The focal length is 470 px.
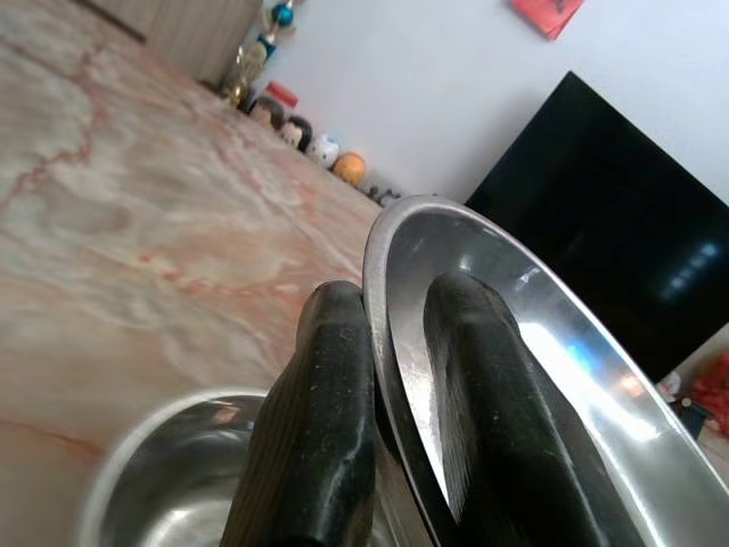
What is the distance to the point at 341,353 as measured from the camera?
0.067 m

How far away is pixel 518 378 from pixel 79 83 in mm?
620

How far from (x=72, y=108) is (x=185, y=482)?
42.8 cm

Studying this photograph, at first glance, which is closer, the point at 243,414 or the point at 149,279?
the point at 243,414

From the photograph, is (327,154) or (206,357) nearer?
(206,357)

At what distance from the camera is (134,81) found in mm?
638

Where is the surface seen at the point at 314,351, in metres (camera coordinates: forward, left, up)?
(0.068, 0.008, -0.011)

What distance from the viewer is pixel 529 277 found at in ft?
0.686

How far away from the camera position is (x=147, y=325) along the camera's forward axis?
11.34 inches

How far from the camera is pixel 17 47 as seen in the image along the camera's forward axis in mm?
505

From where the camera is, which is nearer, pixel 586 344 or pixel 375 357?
pixel 375 357

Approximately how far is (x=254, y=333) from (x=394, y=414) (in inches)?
11.30

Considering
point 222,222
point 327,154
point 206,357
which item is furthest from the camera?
point 327,154

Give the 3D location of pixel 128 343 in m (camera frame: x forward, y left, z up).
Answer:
(0.267, 0.140, -0.040)

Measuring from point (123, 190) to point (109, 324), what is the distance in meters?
0.170

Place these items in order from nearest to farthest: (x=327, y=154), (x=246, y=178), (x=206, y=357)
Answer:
(x=206, y=357) < (x=246, y=178) < (x=327, y=154)

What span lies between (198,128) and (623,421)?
0.617m

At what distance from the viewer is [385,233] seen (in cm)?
12.0

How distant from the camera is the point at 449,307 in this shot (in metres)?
0.086

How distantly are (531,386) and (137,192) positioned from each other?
421mm

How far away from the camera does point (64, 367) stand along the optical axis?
0.756ft

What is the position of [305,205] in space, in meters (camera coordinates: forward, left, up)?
(0.641, 0.088, 0.094)

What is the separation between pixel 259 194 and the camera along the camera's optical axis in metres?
0.573
